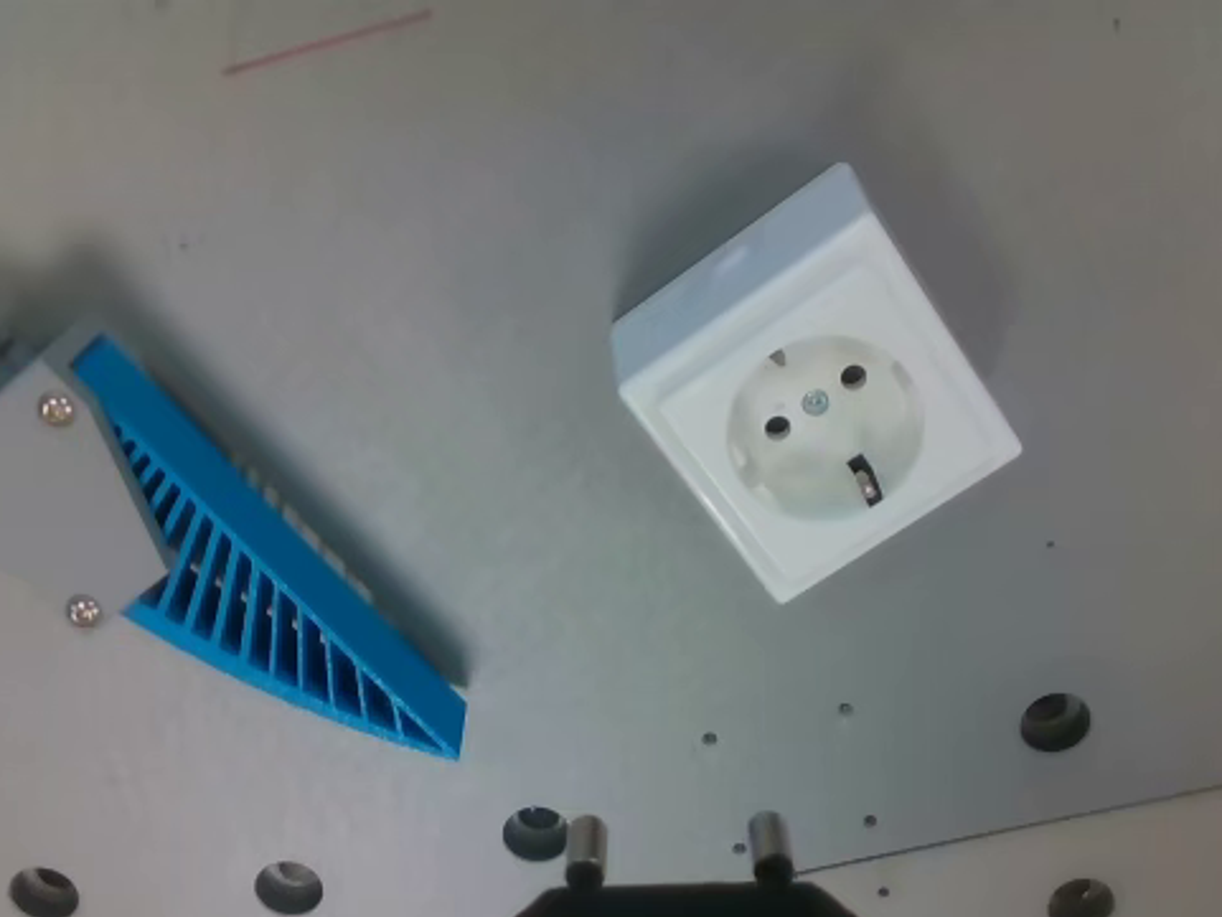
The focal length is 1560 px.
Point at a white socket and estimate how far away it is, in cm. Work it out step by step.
Pixel: (799, 379)
Opposite edges: (717, 253), (894, 532)
Span in the image = sqrt((894 - 717)^2 + (532 - 253)^2) = 330 px
Physical span ≈ 7.0 cm
Distance from the camera = focal length * physical span / span in the image = 1560 * 7.0 / 330 = 33.1 cm
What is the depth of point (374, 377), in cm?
35.5
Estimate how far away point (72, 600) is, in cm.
34.0
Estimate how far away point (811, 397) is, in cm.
32.3
